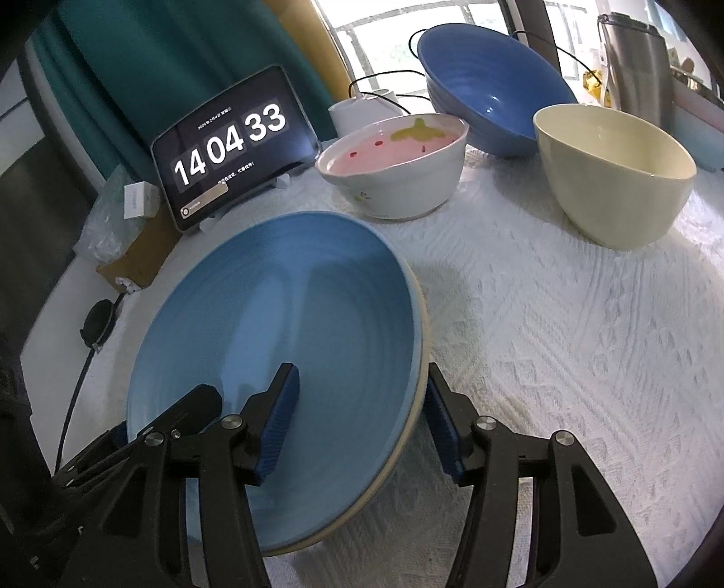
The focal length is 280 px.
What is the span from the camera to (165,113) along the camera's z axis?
318 mm

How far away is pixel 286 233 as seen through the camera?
17.9 centimetres

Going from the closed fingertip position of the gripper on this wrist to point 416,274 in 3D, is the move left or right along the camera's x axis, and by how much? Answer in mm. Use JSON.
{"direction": "right", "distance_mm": 35}

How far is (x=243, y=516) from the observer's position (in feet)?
0.143

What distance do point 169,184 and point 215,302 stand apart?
302 millimetres

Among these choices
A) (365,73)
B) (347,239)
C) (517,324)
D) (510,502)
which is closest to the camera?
(510,502)

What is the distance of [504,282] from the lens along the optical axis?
0.458 feet

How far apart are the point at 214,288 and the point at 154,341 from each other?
0.210 ft

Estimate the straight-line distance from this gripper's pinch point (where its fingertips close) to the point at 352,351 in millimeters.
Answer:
11

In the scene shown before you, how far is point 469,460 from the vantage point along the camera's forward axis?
0.208ft

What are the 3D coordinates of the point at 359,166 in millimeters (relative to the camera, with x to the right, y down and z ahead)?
(1, -115, 231)

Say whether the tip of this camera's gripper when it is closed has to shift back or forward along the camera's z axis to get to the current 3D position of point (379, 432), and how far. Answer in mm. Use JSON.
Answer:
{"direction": "back", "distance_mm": 29}

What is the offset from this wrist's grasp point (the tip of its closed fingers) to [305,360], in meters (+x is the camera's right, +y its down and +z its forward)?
(-0.029, -0.003, 0.010)

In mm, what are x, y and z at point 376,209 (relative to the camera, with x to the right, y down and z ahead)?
(12, -60, 188)

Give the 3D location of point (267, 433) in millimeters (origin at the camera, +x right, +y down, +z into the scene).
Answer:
(-28, 43, 76)

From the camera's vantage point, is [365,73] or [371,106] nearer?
[371,106]

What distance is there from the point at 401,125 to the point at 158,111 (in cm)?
43.3

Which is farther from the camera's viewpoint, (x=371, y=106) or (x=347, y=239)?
(x=371, y=106)

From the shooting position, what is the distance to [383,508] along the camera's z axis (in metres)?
0.091

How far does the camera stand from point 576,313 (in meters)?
0.110

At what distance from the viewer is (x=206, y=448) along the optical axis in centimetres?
6.1

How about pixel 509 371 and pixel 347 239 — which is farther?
pixel 347 239

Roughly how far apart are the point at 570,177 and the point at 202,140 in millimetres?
439

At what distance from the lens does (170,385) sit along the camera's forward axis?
15.2cm

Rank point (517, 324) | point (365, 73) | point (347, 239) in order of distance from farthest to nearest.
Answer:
point (365, 73)
point (347, 239)
point (517, 324)

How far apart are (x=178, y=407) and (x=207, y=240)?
0.926 feet

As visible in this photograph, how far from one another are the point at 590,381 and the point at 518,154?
0.195 metres
